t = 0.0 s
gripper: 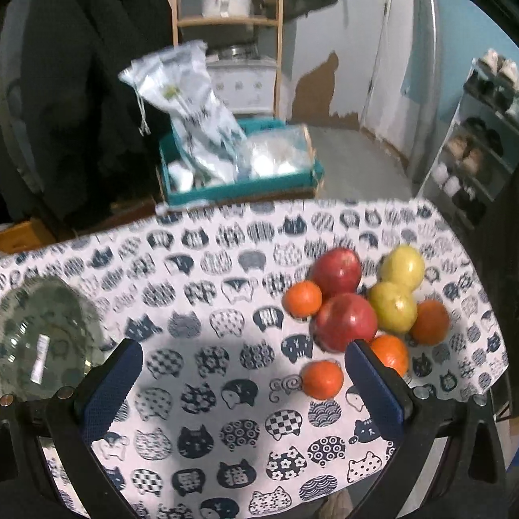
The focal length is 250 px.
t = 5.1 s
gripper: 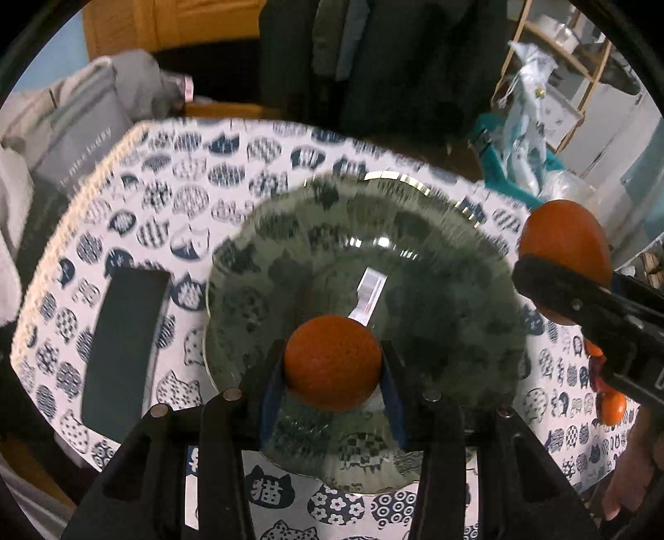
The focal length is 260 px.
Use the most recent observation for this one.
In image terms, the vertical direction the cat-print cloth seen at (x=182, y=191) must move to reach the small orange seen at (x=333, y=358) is down.
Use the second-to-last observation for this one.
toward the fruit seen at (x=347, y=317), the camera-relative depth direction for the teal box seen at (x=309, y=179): closer
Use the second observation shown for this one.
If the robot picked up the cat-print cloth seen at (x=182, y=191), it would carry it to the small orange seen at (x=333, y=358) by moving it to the right in the frame.
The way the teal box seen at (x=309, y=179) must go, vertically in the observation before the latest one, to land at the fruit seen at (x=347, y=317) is down.
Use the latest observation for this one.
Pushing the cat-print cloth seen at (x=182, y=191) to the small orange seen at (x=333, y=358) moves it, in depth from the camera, closer
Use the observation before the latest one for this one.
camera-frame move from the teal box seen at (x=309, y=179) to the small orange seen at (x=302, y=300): 7.8 centimetres to the left, 23.7 centimetres down and 22.6 centimetres back
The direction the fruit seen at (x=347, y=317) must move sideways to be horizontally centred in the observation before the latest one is left.
